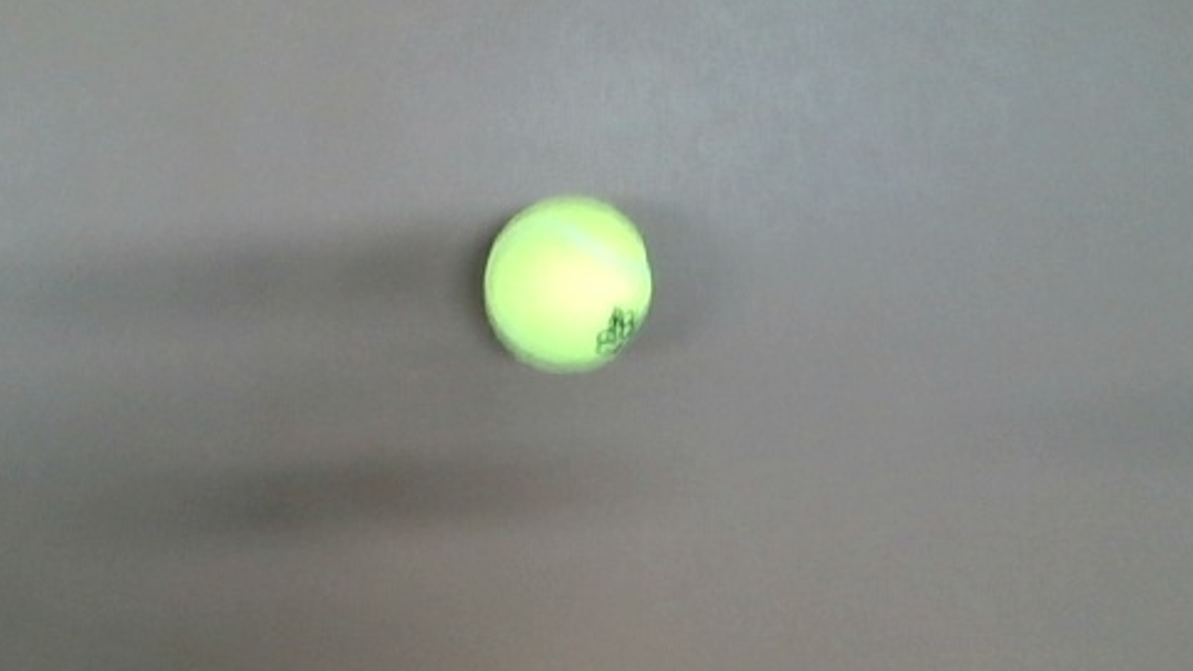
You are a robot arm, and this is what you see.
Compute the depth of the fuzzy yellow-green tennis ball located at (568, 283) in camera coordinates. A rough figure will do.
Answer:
About 37 centimetres
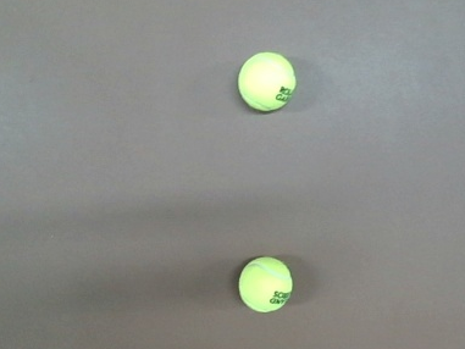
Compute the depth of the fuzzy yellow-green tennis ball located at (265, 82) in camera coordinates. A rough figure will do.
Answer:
About 54 centimetres
